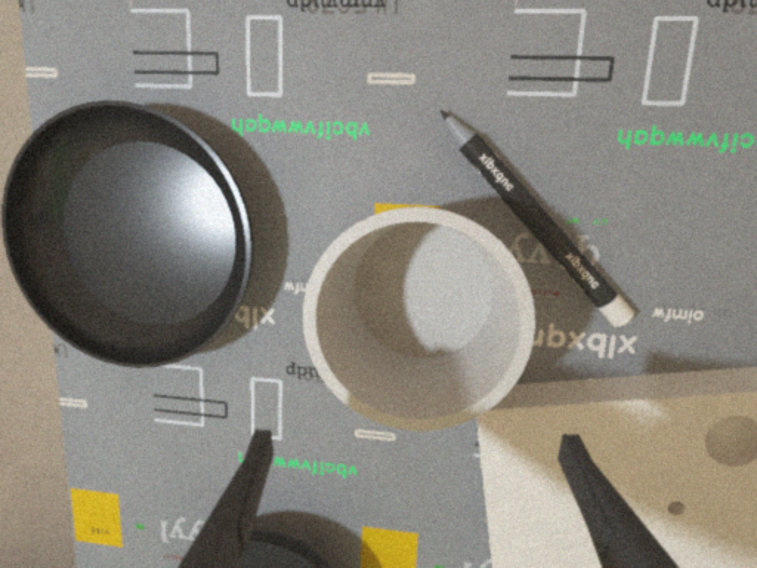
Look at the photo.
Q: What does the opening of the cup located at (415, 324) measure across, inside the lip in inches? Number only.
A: 2.9
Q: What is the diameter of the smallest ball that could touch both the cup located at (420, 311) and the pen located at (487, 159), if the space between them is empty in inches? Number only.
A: 0.7
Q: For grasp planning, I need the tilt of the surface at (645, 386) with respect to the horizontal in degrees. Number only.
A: 90
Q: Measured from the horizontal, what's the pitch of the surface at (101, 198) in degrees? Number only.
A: 0
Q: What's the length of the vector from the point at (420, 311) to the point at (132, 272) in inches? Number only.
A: 5.9
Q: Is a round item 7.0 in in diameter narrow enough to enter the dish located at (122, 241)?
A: nope
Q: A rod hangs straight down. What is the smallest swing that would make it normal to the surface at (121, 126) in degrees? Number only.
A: 42
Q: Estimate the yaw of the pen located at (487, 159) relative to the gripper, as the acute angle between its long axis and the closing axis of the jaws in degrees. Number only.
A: 47
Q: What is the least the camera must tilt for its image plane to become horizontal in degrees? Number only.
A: 14
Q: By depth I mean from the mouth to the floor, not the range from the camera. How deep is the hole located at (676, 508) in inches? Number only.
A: 0.2
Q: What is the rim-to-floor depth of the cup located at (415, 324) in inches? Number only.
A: 2.1
